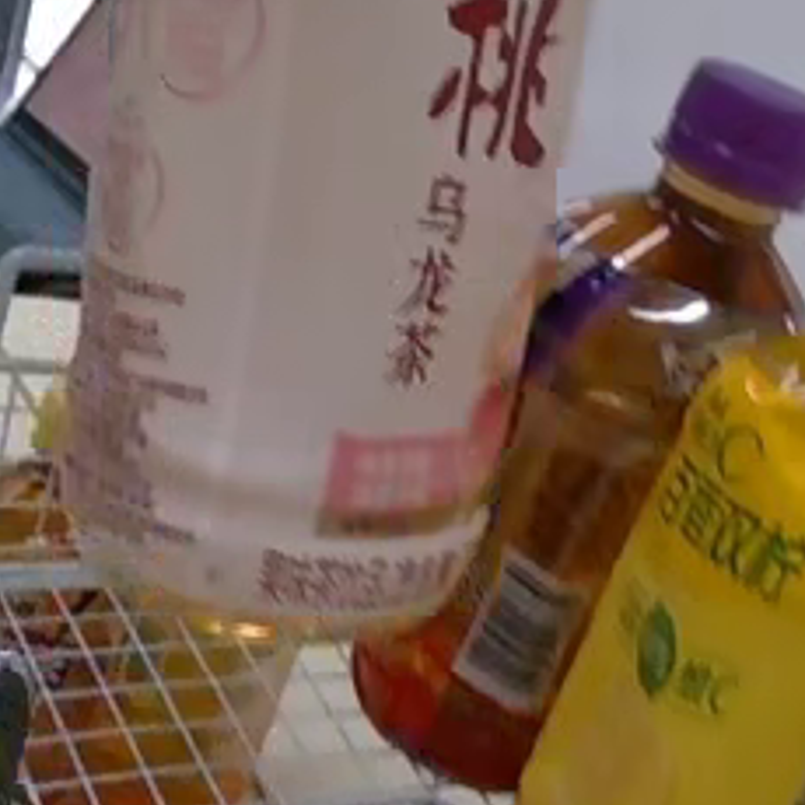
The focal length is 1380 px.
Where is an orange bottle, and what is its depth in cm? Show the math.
Pixel: (673, 271)
Edge pixels: (391, 740), (794, 87)
Span in pixels = sqrt((794 - 391)^2 + (740 - 87)^2) = 767 px
Physical span ≈ 15.6 cm
Depth = focal length * physical span / span in pixels = 1380 * 15.6 / 767 = 28.1 cm
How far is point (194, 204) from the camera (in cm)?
18.1
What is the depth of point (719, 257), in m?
0.260
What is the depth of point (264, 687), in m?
0.439
